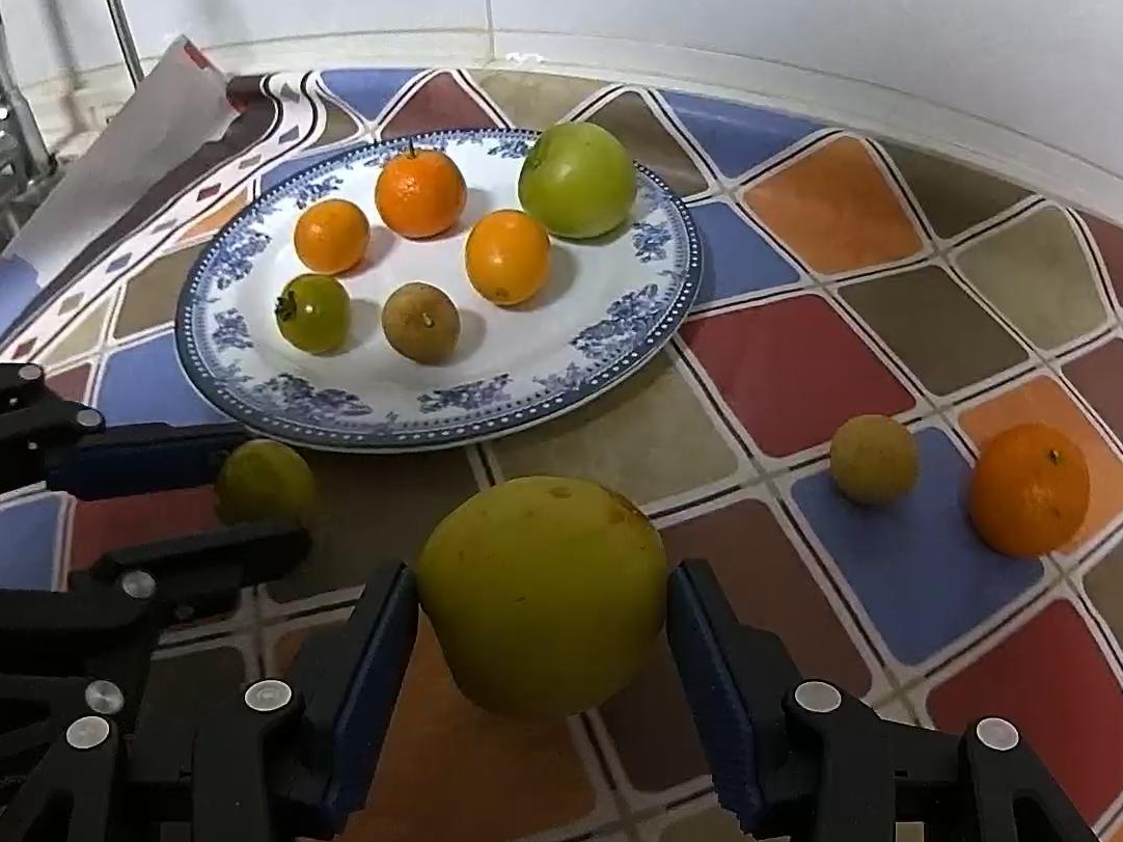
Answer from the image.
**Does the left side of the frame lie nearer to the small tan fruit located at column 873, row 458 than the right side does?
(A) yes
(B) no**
(B) no

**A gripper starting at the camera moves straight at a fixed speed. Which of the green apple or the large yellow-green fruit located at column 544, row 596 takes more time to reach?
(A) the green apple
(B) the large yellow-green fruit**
(A) the green apple

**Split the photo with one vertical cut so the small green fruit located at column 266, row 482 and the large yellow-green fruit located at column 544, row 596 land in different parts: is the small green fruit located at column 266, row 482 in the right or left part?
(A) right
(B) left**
(B) left

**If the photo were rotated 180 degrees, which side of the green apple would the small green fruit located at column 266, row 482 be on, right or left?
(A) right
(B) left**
(A) right

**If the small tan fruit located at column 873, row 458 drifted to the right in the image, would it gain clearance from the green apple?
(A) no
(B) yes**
(B) yes

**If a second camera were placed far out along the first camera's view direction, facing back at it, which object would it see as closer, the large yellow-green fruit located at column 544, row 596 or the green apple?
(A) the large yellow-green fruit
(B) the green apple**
(B) the green apple

